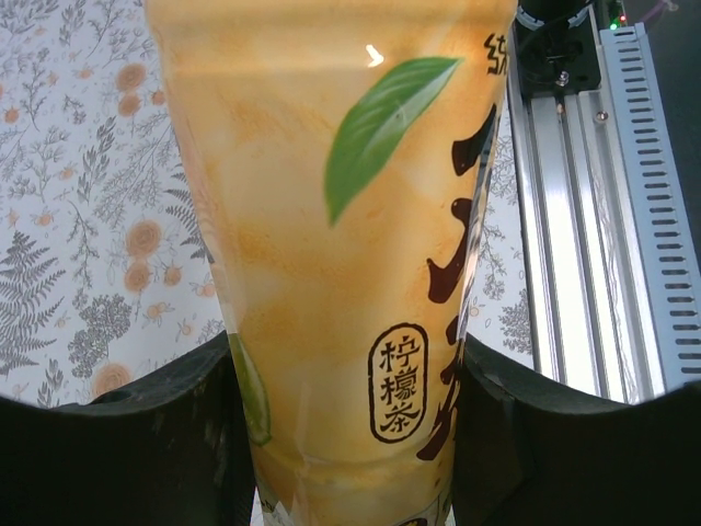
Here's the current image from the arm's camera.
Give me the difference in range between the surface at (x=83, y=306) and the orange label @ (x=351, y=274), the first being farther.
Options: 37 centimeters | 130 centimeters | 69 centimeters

37 centimeters

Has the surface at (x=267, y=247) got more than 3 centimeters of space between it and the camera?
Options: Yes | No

Yes

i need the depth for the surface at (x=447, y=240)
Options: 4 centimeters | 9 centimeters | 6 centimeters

6 centimeters

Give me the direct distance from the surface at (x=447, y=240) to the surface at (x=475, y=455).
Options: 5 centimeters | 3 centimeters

5 centimeters

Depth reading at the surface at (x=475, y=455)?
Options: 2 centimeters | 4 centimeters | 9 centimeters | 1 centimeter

9 centimeters

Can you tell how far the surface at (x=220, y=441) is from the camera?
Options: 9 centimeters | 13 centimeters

9 centimeters

